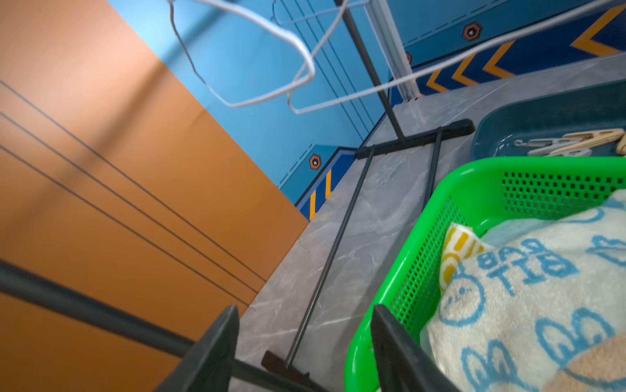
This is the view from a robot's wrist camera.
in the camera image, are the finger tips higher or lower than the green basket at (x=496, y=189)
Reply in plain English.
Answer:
The finger tips are lower in the camera image.
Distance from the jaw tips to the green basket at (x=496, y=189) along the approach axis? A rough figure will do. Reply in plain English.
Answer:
Approximately 9 inches.
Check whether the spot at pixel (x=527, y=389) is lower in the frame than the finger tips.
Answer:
Yes.
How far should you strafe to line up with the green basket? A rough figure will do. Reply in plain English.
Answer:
Estimate: 11 inches right.
